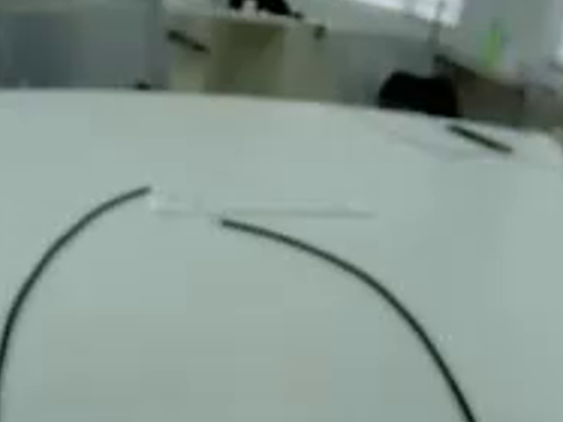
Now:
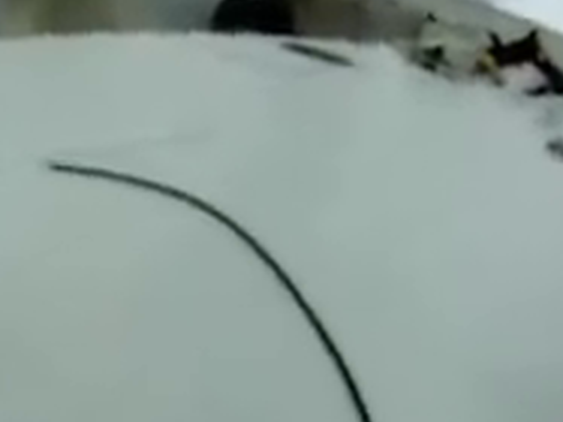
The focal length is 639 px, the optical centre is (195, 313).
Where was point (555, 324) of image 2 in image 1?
out of view
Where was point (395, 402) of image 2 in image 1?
out of view
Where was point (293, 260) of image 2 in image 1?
[443, 336]
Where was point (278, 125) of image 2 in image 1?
[438, 204]
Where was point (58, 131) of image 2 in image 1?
[228, 188]
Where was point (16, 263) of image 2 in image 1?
[182, 307]
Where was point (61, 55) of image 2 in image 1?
[232, 116]
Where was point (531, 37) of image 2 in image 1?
out of view
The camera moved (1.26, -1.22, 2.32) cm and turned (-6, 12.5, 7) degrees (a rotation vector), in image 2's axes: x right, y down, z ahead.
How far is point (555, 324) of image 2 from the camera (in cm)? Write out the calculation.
Match in image 1: out of view, so can't triangulate
Estimated depth ≈ 55.0 cm
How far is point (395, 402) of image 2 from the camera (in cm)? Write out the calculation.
Match in image 1: out of view, so can't triangulate
Estimated depth ≈ 42.8 cm
